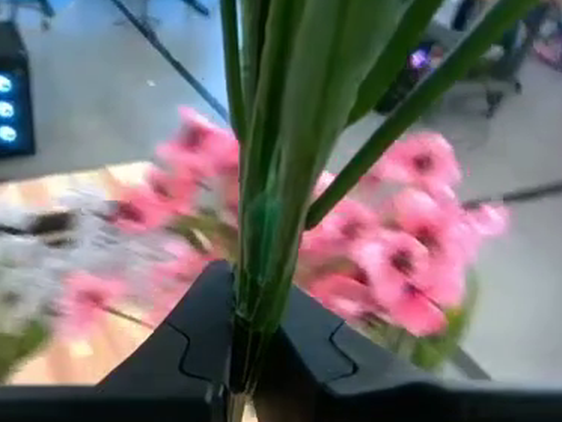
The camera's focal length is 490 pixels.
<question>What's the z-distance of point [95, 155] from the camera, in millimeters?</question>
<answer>Approx. 2207 millimeters</answer>
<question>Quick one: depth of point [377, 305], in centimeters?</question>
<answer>Approx. 20 centimeters</answer>
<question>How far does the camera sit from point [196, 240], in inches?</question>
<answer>Approx. 9 inches</answer>
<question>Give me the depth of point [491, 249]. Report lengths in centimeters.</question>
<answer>Approx. 230 centimeters</answer>
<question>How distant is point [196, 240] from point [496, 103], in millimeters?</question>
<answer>Approx. 3755 millimeters</answer>
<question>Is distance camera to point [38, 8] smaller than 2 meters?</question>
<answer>No</answer>
